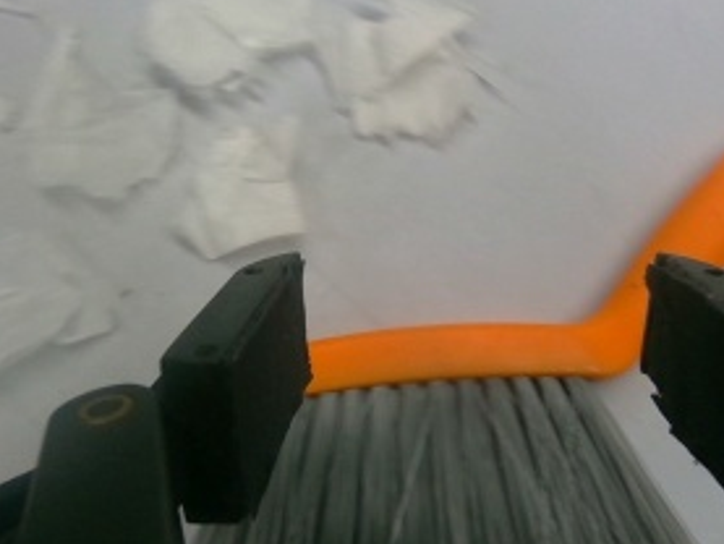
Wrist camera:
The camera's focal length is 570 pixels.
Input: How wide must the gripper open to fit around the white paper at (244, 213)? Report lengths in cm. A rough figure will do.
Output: 3
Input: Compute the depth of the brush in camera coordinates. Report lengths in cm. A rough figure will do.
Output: 16
